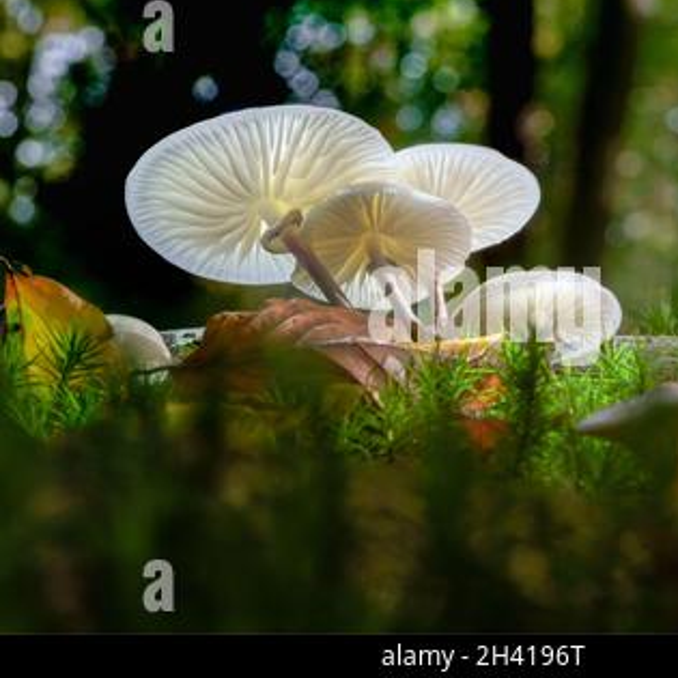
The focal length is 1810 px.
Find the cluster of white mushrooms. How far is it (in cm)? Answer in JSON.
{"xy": [377, 248], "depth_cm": 42.0}
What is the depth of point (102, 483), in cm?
22.8
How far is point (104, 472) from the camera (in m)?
0.229
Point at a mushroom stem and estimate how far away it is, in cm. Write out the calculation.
Position in the image: (306, 257)
Edges: (280, 222), (347, 308)
Span in pixels = sqrt((347 - 280)^2 + (308 - 222)^2) = 109 px
Physical span ≈ 2.5 cm
Depth = focal length * physical span / span in pixels = 1810 * 2.5 / 109 = 41.5 cm
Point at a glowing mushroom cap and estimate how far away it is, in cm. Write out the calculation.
Position in the image: (246, 186)
Edges: (136, 229), (377, 132)
Span in pixels = sqrt((377 - 136)^2 + (229 - 132)^2) = 260 px
Physical span ≈ 6.2 cm
Depth = focal length * physical span / span in pixels = 1810 * 6.2 / 260 = 43.2 cm
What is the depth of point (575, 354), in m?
0.393
